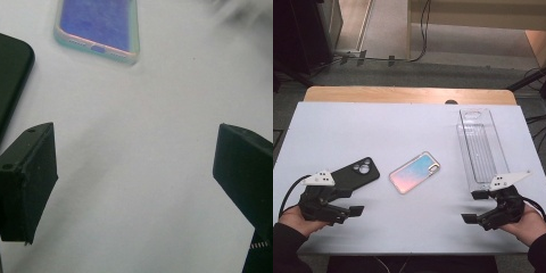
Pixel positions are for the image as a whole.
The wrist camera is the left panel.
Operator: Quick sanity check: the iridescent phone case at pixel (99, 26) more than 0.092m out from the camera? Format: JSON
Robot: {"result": true}
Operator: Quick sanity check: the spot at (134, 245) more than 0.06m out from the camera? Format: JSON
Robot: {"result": true}
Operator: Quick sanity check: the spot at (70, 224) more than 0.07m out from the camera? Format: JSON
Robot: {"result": true}
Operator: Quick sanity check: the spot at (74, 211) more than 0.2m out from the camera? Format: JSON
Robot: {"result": false}
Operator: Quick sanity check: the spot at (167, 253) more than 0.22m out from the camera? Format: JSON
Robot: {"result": false}
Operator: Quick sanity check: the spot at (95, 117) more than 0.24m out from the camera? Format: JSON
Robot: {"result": false}
